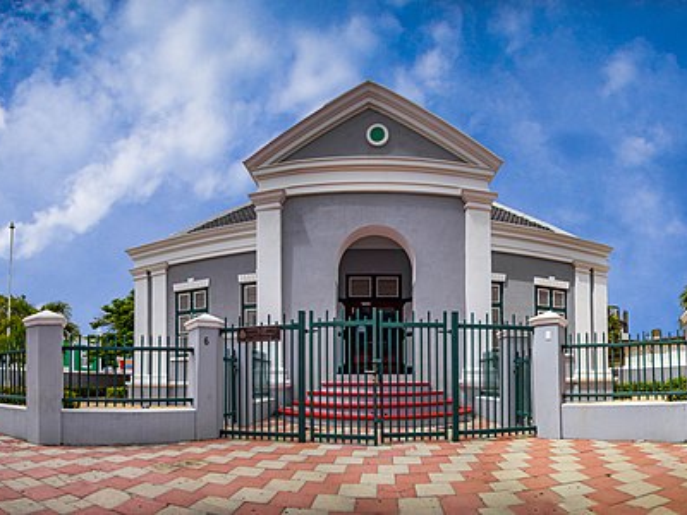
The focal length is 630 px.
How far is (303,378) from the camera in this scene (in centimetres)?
940

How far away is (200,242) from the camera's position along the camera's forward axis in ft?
56.3

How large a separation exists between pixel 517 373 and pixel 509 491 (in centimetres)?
418

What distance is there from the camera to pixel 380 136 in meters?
13.9

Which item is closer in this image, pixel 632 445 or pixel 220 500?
pixel 220 500

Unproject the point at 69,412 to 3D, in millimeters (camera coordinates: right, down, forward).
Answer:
(-4057, 2305, 9502)

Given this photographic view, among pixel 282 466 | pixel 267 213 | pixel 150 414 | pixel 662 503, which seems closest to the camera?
pixel 662 503

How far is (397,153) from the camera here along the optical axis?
13880 millimetres

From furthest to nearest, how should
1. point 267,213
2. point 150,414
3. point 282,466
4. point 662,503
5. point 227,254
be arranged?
point 227,254, point 267,213, point 150,414, point 282,466, point 662,503

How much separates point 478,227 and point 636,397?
4888 mm

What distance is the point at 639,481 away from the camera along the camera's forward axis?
6741 mm

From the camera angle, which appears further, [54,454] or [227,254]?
[227,254]

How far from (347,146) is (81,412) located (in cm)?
770

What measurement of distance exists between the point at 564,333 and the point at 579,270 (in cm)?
835

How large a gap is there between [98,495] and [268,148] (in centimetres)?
907

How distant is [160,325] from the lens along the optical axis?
59.6 feet

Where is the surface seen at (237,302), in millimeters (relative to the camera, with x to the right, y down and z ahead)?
(-2688, 1159, 16172)

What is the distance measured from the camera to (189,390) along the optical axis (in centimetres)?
993

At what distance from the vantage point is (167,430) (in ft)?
31.1

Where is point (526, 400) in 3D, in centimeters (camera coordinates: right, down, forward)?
(305, 238, 1030)

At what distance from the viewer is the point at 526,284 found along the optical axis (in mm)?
16481

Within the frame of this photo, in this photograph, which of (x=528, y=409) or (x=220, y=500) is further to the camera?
(x=528, y=409)

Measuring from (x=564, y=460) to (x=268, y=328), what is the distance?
4.71 metres
